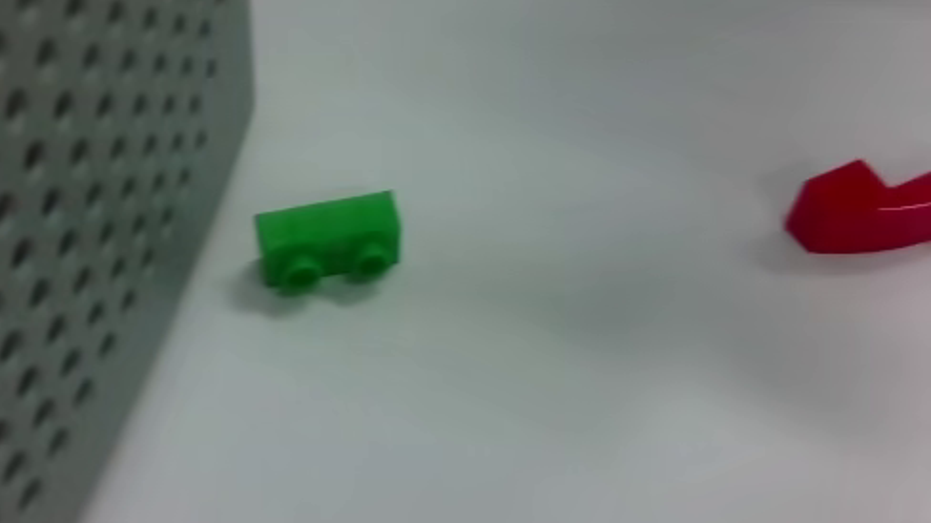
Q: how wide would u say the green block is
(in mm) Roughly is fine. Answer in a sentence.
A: It's about 18mm across.
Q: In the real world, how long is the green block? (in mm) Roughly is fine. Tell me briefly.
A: Estimated 31mm.
